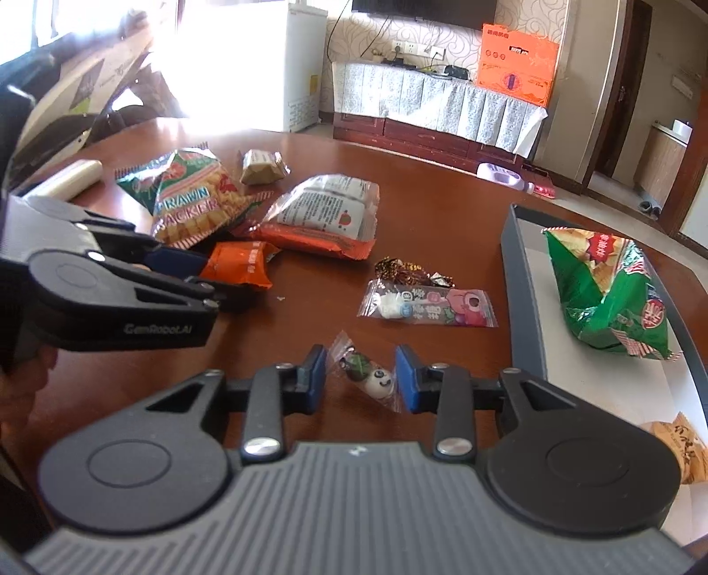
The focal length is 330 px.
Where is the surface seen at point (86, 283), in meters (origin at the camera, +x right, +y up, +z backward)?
(-0.095, -0.004, -0.087)

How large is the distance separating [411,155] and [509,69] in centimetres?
77.2

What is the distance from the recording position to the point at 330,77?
200.7 centimetres

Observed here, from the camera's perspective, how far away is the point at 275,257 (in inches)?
10.06

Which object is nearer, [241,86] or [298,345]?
[298,345]

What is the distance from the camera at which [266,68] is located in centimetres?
156.5

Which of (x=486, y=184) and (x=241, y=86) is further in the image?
(x=241, y=86)

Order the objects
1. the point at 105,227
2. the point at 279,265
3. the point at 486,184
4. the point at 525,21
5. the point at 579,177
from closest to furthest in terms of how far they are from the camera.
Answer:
the point at 105,227 < the point at 279,265 < the point at 486,184 < the point at 525,21 < the point at 579,177

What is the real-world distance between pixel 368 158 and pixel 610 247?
13.46 inches

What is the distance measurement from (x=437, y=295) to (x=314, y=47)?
212.2cm

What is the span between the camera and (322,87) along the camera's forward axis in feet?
6.76

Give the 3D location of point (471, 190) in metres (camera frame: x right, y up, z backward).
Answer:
(0.147, 0.106, -0.404)

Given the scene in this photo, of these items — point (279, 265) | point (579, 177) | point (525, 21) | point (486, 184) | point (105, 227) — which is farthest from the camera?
point (579, 177)

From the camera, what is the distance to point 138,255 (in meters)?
0.17

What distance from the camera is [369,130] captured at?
1.83 meters

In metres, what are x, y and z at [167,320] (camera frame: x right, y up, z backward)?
(-0.075, -0.019, -0.113)

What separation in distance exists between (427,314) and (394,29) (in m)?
2.22

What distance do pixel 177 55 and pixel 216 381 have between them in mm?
2459

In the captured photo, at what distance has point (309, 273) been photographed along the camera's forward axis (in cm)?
24.4

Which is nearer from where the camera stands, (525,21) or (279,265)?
(279,265)

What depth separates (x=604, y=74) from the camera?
1344 millimetres

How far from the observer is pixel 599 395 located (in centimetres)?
16.5

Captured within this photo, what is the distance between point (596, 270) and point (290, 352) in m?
0.22
